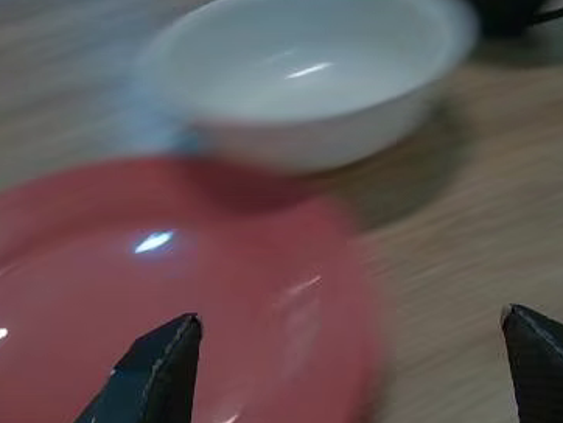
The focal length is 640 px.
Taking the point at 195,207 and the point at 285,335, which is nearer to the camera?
the point at 285,335

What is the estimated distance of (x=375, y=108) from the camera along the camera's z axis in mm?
279

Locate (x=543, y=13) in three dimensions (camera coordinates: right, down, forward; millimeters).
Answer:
(155, -117, 378)

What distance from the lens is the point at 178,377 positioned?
9.2 cm

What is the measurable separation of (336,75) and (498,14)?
109 mm

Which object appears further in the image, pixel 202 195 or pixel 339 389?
pixel 202 195

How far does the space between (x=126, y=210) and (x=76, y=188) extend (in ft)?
0.100

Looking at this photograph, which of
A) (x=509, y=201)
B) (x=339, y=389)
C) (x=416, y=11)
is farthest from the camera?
(x=416, y=11)

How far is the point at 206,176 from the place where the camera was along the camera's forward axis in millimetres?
302

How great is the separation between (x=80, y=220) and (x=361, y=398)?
0.167 m

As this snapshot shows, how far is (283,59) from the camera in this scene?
364 mm

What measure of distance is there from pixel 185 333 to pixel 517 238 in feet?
0.624

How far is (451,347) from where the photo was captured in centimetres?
21.4

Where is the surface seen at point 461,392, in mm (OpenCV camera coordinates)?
(58, 58, 200)

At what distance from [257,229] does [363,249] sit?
1.85 inches

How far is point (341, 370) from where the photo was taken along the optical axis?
0.203m

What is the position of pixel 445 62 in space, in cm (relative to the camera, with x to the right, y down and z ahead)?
(7.6, -6.9, 29.7)

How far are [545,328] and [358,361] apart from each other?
11.7 centimetres

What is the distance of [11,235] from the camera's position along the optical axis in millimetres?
290

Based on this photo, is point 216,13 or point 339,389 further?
point 216,13

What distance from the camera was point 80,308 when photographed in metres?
0.255

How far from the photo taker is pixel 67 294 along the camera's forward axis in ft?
0.858

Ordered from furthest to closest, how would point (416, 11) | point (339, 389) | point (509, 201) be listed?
point (416, 11)
point (509, 201)
point (339, 389)
